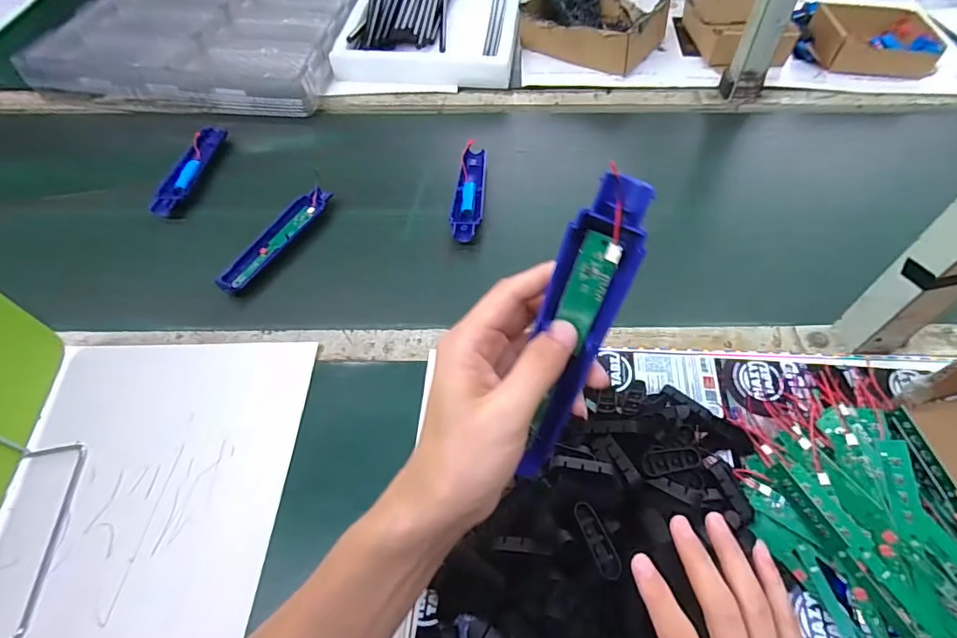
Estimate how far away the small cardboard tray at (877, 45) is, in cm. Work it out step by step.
Endpoints: (810, 36), (946, 46)
Real size: about 23.9 cm
Size in the image = sqrt((946 - 810)^2 + (46 - 36)^2) = 136 px
Focal length: about 490 px
Depth = focal length * real size / size in the image = 490 * 23.9 / 136 = 86.1 cm
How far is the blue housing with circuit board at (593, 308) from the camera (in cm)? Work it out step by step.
Endpoints: (648, 183), (516, 477)
Real size: about 17.4 cm
Size in the image = sqrt((648 - 516)^2 + (477 - 183)^2) = 322 px
Depth = focal length * real size / size in the image = 490 * 17.4 / 322 = 26.5 cm
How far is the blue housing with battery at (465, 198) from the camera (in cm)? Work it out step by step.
Endpoints: (481, 149), (461, 244)
Real size: about 12.9 cm
Size in the image = sqrt((481 - 461)^2 + (244 - 149)^2) = 97 px
Depth = focal length * real size / size in the image = 490 * 12.9 / 97 = 65.2 cm
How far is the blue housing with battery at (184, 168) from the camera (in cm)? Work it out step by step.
Endpoints: (218, 127), (158, 216)
Real size: about 14.8 cm
Size in the image = sqrt((218 - 158)^2 + (216 - 127)^2) = 107 px
Depth = focal length * real size / size in the image = 490 * 14.8 / 107 = 67.8 cm
